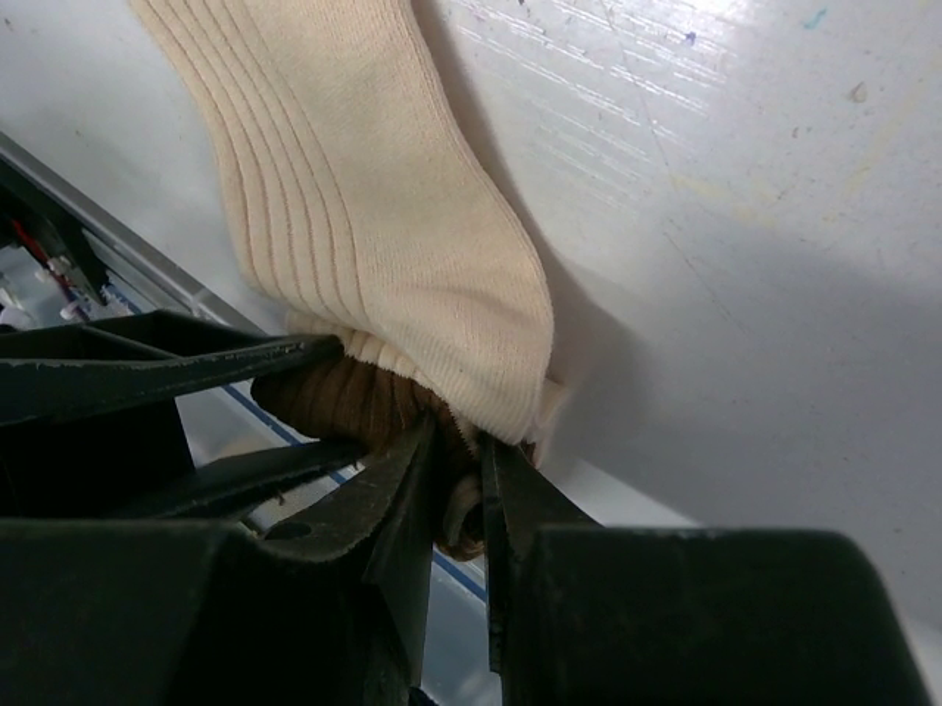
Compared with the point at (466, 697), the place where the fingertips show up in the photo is higher.
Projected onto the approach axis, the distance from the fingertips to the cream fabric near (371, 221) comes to 1.9 centimetres.
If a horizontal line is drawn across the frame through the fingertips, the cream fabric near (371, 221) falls above it.
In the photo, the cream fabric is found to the left of the gripper.
